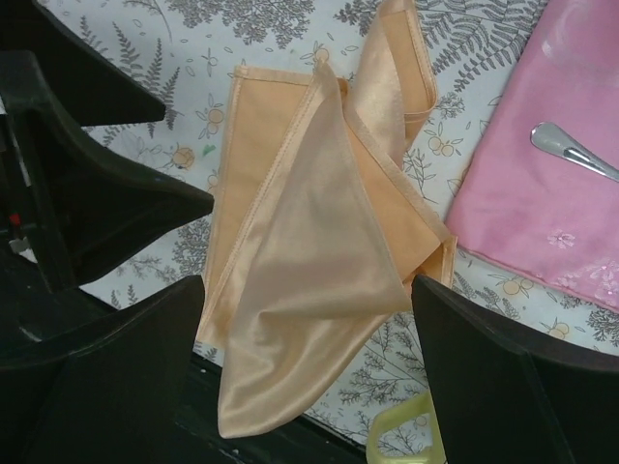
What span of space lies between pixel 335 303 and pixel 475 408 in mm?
152

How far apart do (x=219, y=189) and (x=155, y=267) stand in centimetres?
9.3

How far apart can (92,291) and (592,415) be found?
1.261 feet

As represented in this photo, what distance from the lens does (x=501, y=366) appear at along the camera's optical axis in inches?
3.14

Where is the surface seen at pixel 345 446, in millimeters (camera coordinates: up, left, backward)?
(-180, -31, -324)

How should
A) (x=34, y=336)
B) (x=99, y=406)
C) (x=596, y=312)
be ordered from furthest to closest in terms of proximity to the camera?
(x=34, y=336), (x=596, y=312), (x=99, y=406)

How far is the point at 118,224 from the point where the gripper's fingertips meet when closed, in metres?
0.09

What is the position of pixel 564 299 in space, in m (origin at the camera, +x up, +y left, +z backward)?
(-0.045, -0.183, -0.271)

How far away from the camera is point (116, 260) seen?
0.18 metres

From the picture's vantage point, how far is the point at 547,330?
27.7 cm

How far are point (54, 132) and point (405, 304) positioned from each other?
0.617ft

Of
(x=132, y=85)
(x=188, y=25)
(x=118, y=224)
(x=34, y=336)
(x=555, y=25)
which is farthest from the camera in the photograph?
(x=34, y=336)

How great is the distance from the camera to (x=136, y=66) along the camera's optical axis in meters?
0.31

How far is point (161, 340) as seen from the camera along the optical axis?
10.8 cm

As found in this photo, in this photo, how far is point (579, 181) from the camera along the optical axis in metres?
0.26

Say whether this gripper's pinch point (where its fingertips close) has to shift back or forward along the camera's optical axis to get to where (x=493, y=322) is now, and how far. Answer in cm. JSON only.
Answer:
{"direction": "back", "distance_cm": 5.3}

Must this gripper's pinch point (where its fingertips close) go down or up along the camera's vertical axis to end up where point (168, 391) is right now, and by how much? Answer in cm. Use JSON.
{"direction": "down", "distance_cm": 2.7}

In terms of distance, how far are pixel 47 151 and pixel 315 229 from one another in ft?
0.52

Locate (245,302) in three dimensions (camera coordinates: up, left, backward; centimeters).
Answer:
(-4.9, 4.8, -28.4)

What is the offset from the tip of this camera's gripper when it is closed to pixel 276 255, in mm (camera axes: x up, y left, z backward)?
(5, 23, -122)

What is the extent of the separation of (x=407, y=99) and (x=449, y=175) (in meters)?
0.06

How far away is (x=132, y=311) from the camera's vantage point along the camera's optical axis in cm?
10.4

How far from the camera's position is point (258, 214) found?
30.7cm

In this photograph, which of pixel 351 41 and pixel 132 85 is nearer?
pixel 132 85

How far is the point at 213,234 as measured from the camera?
1.042 feet

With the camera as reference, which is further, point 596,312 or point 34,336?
point 34,336

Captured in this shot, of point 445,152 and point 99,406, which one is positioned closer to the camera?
point 99,406
